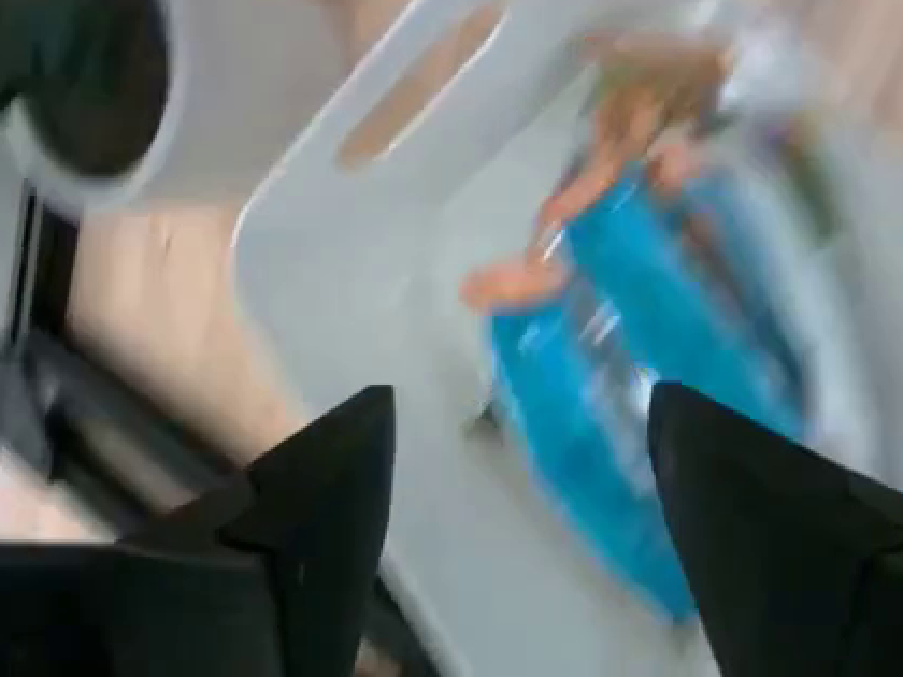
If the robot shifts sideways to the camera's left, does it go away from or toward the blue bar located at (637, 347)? away from
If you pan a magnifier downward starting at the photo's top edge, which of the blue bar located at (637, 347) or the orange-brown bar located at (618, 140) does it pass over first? the orange-brown bar
